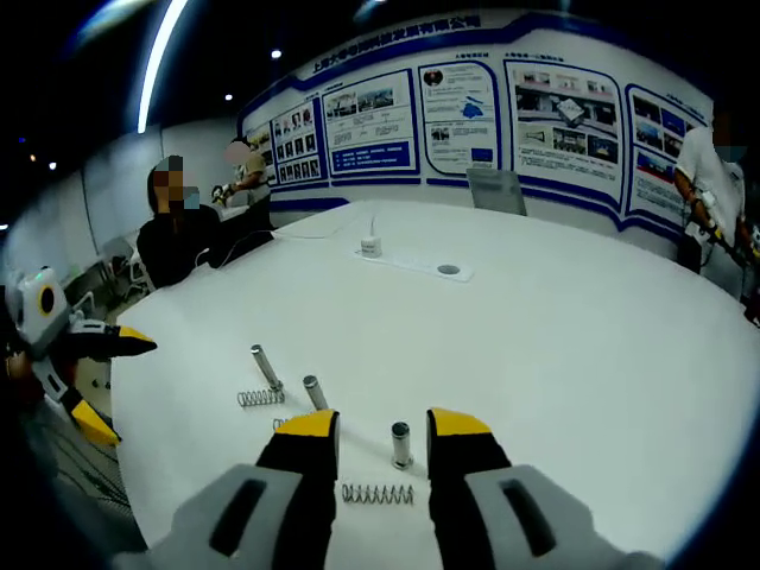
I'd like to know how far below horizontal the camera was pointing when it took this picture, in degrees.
around 28 deg
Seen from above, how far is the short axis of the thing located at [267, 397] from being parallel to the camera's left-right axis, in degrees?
around 82 deg
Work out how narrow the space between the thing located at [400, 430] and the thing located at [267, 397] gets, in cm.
around 13.0 cm
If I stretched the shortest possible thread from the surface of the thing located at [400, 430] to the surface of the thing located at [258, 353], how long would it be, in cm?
around 14.2 cm
